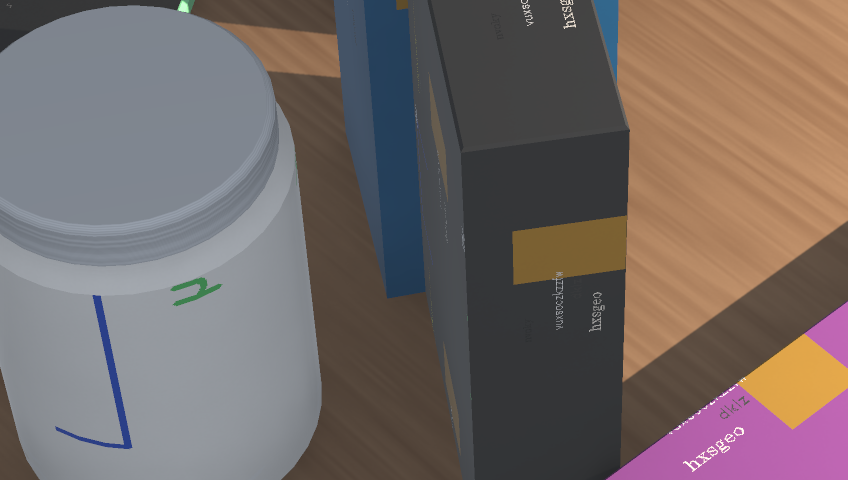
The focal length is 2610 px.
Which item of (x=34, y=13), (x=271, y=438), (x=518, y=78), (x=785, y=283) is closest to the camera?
(x=518, y=78)

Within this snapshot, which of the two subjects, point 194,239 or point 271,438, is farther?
point 271,438

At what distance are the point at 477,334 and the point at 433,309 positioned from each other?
0.11 meters

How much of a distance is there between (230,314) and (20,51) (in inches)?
3.42

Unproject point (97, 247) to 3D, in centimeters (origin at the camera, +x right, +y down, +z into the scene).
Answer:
(-7.9, 0.2, 63.0)

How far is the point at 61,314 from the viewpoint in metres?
0.65

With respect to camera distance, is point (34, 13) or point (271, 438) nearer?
point (271, 438)

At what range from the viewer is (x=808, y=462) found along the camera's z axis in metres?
0.68

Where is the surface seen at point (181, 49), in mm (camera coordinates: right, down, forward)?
(-62, -49, 665)

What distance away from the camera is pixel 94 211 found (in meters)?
0.63

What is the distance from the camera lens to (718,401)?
69.6 centimetres

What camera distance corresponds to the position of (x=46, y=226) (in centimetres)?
62.9

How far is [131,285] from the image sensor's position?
638 mm

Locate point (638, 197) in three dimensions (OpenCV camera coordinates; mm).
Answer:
(65, -13, 793)

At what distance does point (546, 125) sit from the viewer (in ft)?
1.94

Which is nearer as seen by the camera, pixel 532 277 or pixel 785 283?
pixel 532 277

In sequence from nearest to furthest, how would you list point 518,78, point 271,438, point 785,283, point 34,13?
point 518,78, point 271,438, point 785,283, point 34,13

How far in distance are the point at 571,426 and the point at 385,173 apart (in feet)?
0.33

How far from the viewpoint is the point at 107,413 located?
26.58 inches

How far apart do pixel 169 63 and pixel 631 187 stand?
18.8 cm

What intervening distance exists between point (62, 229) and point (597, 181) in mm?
130

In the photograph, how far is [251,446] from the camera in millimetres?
701
